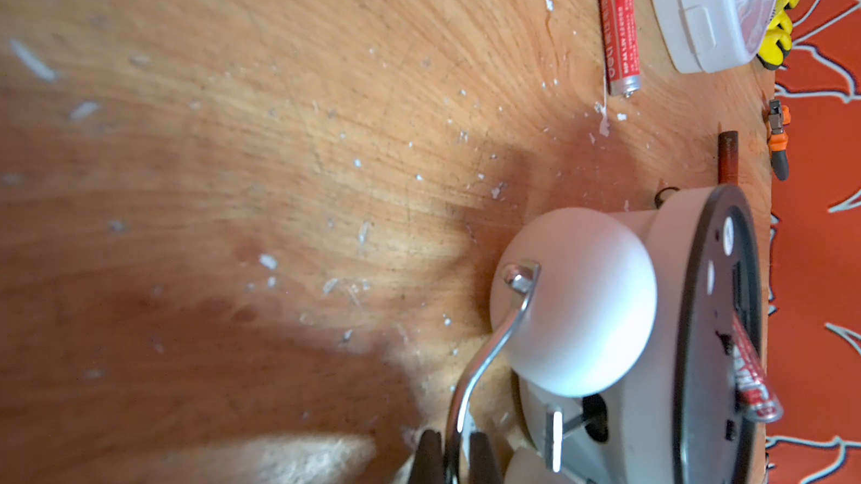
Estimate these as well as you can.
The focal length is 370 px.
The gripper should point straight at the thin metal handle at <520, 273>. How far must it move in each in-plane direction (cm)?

right: 1.3, up: 4.1

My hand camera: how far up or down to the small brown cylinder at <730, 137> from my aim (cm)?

up: 2.1

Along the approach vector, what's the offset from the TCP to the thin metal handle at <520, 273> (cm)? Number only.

1.6

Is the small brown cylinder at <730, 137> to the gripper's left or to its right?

right

